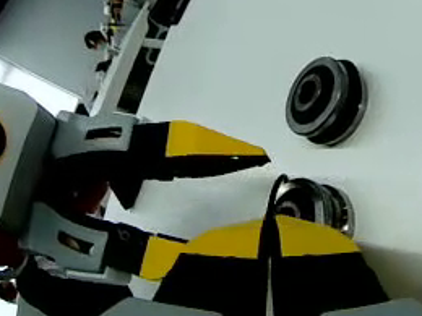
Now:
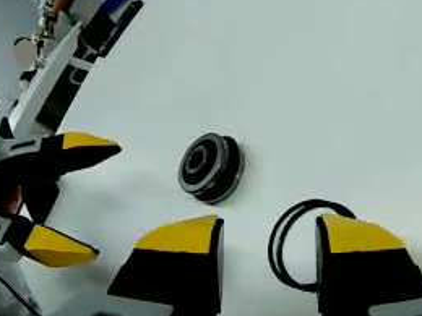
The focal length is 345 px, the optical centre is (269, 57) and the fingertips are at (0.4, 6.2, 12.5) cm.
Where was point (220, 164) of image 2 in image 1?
[340, 92]
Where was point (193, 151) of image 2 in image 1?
[302, 82]
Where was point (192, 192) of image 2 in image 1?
[306, 133]
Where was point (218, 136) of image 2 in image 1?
[332, 60]
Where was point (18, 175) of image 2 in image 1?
[104, 173]
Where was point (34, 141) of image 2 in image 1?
[121, 130]
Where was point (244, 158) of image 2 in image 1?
[366, 83]
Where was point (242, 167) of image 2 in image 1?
[366, 95]
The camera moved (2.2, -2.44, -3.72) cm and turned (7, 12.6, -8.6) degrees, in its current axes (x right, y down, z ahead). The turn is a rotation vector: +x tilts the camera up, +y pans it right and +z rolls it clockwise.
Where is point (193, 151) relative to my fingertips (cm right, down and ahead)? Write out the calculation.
In image 1: (302, 82)
Lens distortion: too large to triangulate
Estimated depth ≈ 20.7 cm
Right of the camera ≈ -4.7 cm
Down from the camera ≈ 5.9 cm
From the fingertips = (right, down, depth) − fingertips = (-4.7, 5.9, 20.7) − (0.4, 6.2, 12.5) = (-5.1, -0.3, 8.2) cm
If I closed now, would that point be between the fingertips? no
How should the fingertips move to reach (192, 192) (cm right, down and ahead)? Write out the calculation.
In image 1: (306, 133)
Lens distortion: too large to triangulate
Estimated depth ≈ 18.9 cm
Right of the camera ≈ -4.5 cm
Down from the camera ≈ 7.9 cm
From the fingertips = (right, down, depth) − fingertips = (-4.5, 7.9, 18.9) − (0.4, 6.2, 12.5) = (-4.9, 1.7, 6.4) cm
If I closed now, would that point be between the fingertips? no
